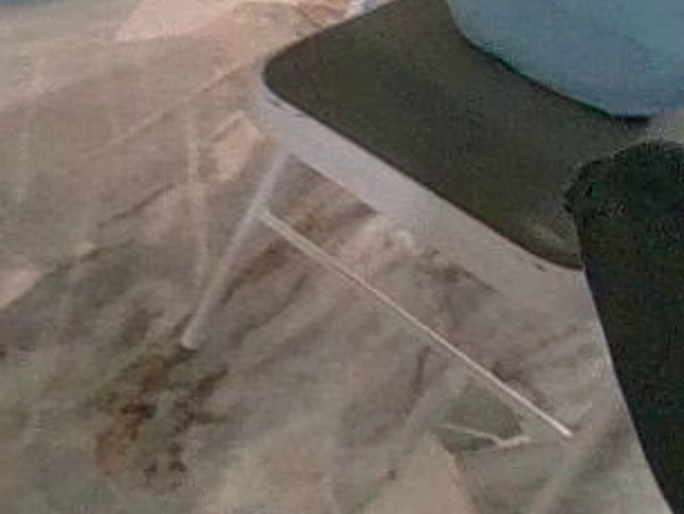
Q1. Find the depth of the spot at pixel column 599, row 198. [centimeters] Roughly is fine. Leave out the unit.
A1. 10

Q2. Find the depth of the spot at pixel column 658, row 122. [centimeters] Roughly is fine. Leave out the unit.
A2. 88

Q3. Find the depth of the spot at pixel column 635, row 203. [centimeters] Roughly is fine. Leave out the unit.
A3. 10

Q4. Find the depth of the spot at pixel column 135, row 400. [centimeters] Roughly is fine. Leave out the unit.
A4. 104

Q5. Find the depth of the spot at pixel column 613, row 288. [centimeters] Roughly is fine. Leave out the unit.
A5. 10

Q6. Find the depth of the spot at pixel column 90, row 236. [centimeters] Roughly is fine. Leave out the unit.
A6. 121

